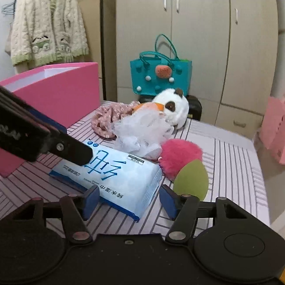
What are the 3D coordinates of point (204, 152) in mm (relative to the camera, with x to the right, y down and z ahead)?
(105, 16, 260)

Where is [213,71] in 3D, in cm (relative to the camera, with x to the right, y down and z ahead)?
(43.7, -43.5, 86.9)

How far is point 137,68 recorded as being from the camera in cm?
80.2

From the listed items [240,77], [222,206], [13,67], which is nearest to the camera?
[222,206]

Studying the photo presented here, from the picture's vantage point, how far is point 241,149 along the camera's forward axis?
0.912 ft

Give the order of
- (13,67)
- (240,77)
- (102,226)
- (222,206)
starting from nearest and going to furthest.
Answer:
(222,206) → (102,226) → (240,77) → (13,67)

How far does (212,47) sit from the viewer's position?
79.1 centimetres

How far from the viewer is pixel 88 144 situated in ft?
0.710

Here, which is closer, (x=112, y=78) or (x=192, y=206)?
(x=192, y=206)

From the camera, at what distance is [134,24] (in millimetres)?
824

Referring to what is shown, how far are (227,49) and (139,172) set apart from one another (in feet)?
3.211

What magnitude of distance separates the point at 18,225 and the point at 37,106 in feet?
0.714

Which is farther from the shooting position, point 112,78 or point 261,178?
point 112,78

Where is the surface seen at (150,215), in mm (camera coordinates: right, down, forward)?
(10, 76, 160)

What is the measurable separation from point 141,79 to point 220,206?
0.846 meters

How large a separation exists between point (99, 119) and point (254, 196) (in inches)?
10.77

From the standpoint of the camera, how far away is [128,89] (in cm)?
107.9

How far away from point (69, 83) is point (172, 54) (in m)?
0.808

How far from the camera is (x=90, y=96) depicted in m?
0.345

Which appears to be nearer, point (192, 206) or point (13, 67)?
point (192, 206)

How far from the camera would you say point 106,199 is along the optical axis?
0.161 m

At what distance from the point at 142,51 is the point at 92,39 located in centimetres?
44.9

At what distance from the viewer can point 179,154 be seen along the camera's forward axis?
19.4cm
